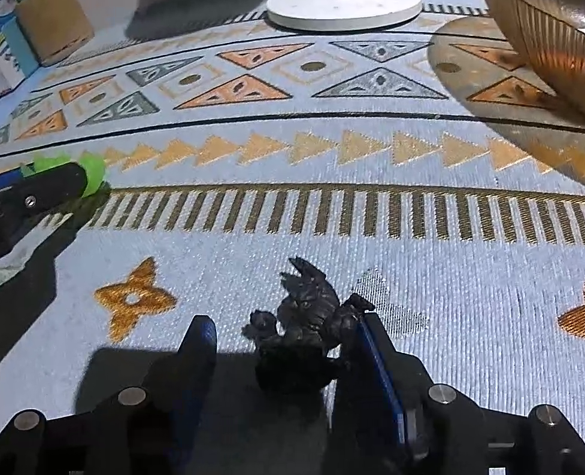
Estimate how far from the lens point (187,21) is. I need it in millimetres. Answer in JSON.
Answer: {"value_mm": 375}
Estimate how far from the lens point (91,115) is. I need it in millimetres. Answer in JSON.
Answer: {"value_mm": 269}
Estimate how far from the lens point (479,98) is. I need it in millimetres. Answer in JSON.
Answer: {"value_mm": 200}
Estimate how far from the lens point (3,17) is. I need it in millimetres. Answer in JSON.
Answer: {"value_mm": 339}
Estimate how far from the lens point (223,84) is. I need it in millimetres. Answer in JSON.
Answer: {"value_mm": 252}
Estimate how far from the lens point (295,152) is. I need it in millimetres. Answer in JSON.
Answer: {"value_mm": 190}
